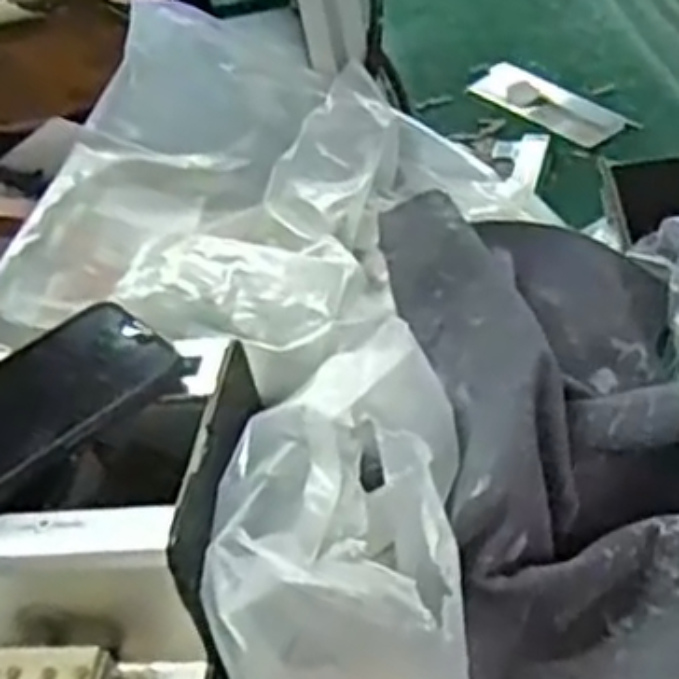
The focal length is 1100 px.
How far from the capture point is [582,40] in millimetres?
1011

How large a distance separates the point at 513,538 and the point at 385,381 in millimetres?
89

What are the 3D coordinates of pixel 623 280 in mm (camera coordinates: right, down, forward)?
(162, -33, 617)

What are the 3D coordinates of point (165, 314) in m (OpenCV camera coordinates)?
(-0.086, -0.013, 0.556)

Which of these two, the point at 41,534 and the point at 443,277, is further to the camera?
the point at 443,277

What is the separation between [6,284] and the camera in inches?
23.02

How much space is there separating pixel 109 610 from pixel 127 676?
0.029 m

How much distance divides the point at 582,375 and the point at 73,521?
26.7cm

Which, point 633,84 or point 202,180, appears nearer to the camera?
point 202,180

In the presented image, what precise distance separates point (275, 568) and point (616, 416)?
21.3cm

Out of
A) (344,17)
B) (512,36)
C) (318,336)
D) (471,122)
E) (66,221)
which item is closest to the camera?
(318,336)

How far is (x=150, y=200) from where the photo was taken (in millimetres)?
670

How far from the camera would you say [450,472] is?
1.613 ft

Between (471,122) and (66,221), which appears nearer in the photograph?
(66,221)

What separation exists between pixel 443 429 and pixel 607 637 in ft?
0.427

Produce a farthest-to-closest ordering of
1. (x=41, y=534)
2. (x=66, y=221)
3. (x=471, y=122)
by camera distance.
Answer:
(x=471, y=122), (x=66, y=221), (x=41, y=534)

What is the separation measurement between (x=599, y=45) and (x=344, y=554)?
0.711 metres

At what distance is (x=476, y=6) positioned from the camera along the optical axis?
1.120m

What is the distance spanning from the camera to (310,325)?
0.538m

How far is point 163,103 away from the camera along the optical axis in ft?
2.329

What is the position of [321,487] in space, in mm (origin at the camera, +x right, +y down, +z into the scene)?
(-7, 60, 451)

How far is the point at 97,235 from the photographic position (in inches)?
25.26

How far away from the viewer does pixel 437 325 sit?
21.15 inches
